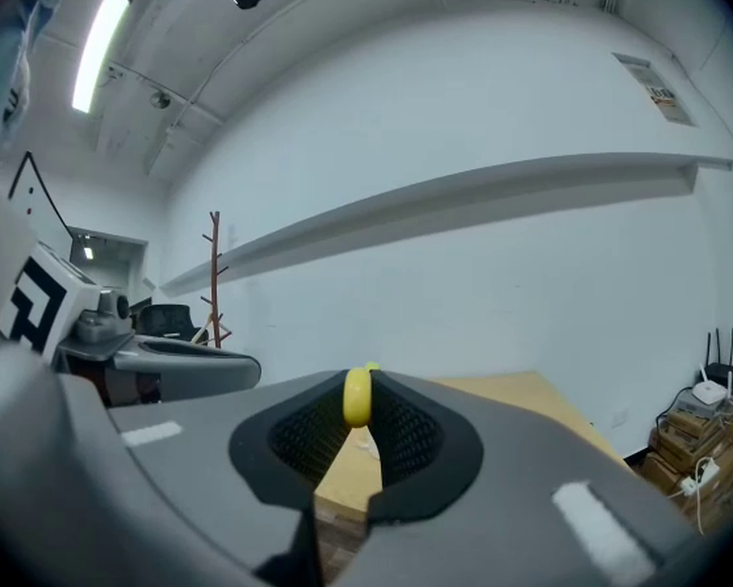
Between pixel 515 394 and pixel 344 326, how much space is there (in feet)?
2.341

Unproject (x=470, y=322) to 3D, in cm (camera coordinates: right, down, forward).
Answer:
(39.6, 11.5, 70.8)

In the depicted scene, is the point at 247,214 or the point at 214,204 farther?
the point at 214,204

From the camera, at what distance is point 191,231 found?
140.5cm

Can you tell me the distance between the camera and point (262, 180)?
3.184 feet

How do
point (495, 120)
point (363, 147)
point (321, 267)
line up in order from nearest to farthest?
1. point (495, 120)
2. point (363, 147)
3. point (321, 267)

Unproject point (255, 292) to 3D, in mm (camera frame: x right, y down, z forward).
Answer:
(-717, 1, 1182)

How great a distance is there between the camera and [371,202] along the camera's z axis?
75.0 centimetres

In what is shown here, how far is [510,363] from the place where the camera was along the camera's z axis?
2.119 feet

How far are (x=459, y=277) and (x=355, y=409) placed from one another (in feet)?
2.413

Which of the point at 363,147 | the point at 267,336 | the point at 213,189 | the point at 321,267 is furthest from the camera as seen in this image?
the point at 213,189

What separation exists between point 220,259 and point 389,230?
48.34 inches

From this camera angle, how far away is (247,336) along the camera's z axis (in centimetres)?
122.1

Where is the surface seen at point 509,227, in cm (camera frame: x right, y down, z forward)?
(54.9, -24.0, 64.2)

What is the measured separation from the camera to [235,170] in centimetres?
111.7

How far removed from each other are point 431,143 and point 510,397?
895mm

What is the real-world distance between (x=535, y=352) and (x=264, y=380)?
143.2 centimetres

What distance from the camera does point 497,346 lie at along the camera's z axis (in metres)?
0.668

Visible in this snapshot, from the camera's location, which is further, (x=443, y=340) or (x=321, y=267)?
(x=321, y=267)

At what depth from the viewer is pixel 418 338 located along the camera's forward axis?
0.789 meters

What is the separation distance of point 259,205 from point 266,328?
73.8 cm

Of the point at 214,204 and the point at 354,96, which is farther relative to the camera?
the point at 214,204

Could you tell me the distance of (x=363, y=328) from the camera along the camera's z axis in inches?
34.83
